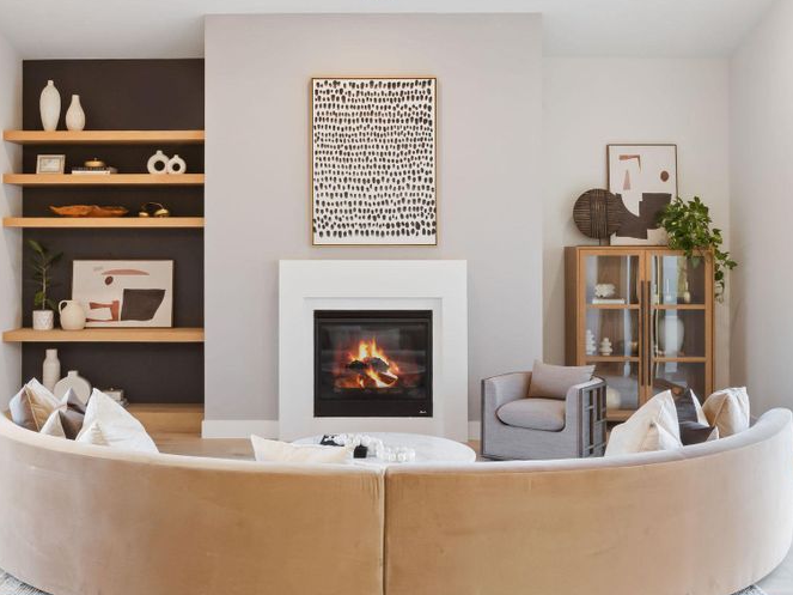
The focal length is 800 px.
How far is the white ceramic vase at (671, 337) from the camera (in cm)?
592.2
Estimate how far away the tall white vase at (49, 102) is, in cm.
601.6
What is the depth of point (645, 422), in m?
2.990
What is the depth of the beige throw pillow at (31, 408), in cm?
338.9
